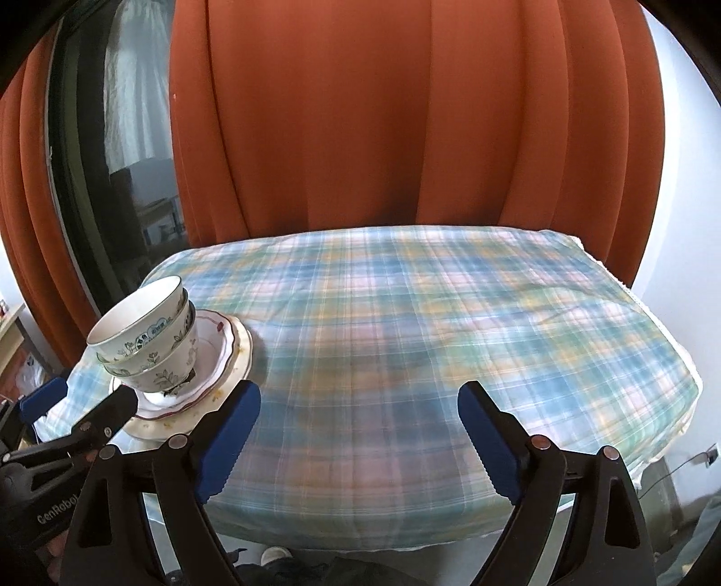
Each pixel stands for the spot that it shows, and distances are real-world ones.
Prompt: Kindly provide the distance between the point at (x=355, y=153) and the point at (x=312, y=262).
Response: Roughly 10.7 inches.

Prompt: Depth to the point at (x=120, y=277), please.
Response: Depth: 43.4 inches.

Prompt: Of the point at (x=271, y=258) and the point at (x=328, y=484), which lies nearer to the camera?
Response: That would be the point at (x=328, y=484).

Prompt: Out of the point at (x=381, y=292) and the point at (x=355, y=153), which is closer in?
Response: Should be the point at (x=381, y=292).

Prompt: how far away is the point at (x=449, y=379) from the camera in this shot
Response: The point at (x=449, y=379) sits about 11.7 inches away.

